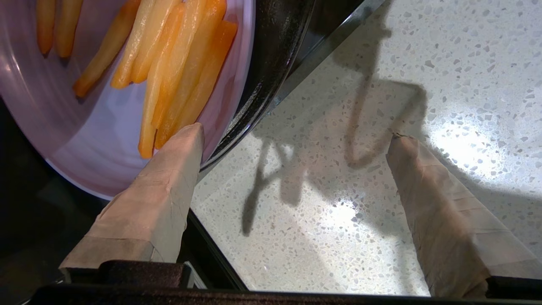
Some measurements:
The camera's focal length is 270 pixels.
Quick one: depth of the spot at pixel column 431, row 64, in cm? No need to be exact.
16 centimeters.
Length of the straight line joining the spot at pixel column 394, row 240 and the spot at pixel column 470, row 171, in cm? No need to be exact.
7 centimeters.
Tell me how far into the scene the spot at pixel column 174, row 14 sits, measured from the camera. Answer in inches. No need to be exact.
5 inches.
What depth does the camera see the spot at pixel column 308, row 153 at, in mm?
198 millimeters.
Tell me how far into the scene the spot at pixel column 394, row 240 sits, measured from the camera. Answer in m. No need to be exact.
0.19 meters.
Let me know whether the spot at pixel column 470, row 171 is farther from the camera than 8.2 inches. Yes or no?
No.
